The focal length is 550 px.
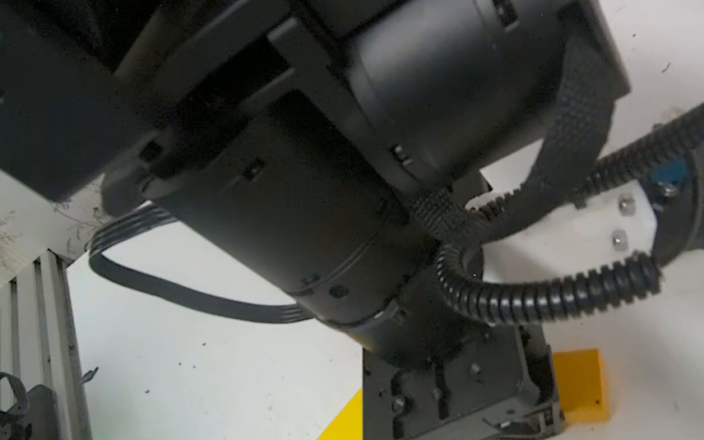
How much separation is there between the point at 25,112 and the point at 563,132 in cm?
10.7

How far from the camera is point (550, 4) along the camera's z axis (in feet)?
0.360

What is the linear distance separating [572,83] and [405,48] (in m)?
0.037

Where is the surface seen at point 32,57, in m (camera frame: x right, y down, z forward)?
(-0.056, -0.027, 0.111)

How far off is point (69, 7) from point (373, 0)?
0.056 meters

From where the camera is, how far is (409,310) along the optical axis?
182mm

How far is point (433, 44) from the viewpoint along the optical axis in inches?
4.63

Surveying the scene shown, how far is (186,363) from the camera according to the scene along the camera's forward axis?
43.1cm

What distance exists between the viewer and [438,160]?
0.441ft

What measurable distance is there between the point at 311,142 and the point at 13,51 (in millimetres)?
62

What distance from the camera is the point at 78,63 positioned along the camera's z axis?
0.367 feet

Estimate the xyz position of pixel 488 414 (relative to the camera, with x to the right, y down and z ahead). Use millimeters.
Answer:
(47, 61, 180)

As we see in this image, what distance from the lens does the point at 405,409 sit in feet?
0.642

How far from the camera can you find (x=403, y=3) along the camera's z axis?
118mm

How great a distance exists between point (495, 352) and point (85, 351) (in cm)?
42.2

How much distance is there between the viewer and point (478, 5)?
4.44 inches

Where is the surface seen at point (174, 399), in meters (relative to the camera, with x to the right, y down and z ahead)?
(-0.119, 0.117, 0.413)
